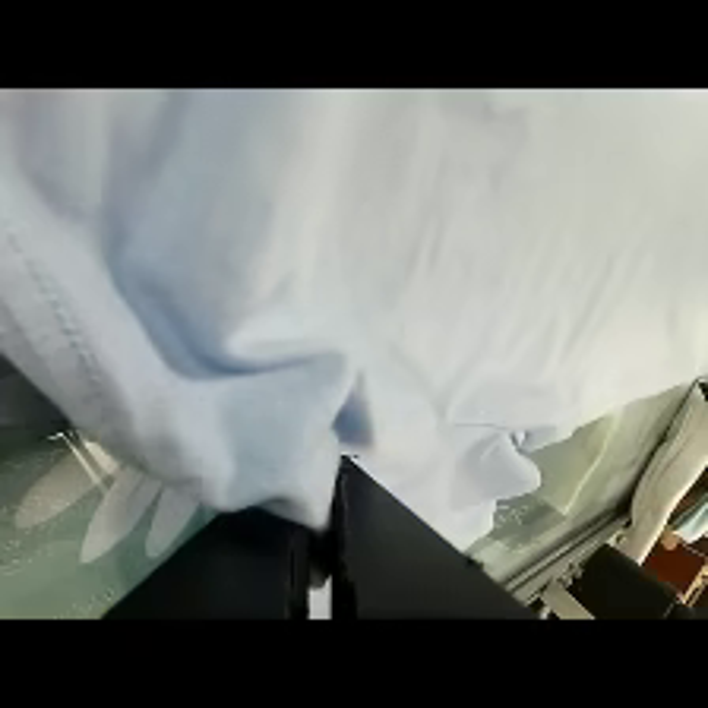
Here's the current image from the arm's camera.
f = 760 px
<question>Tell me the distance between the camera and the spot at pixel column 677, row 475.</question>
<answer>roughly 29.0 in</answer>
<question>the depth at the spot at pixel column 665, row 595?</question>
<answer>roughly 24.3 in</answer>
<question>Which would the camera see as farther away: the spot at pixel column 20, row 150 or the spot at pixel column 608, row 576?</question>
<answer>the spot at pixel column 608, row 576</answer>
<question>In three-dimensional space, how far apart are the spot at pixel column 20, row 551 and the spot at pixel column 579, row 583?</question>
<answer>roughly 22.7 in</answer>
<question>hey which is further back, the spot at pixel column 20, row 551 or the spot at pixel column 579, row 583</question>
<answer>the spot at pixel column 579, row 583</answer>
